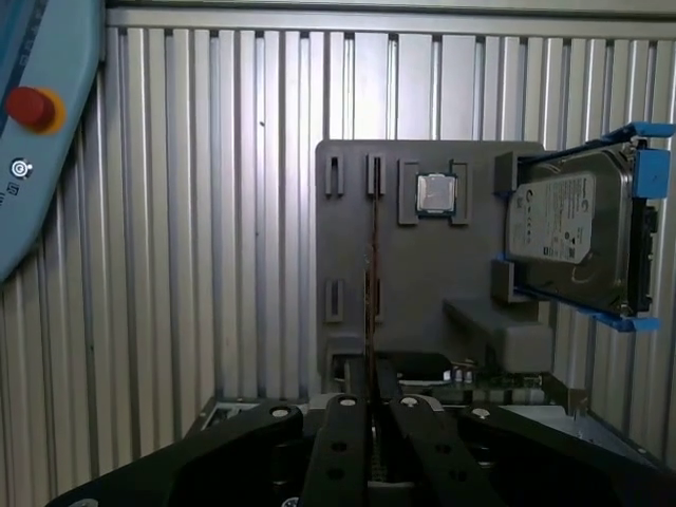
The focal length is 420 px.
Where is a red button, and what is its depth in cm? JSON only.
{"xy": [29, 106], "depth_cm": 31.4}
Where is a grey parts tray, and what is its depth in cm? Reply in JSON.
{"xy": [424, 285], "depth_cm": 37.9}
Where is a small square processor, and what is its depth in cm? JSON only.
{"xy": [436, 194], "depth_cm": 36.1}
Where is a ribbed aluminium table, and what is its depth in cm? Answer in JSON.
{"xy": [212, 212], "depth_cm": 37.6}
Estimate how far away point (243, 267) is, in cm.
38.1
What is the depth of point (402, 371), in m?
0.314
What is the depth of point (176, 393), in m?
0.390
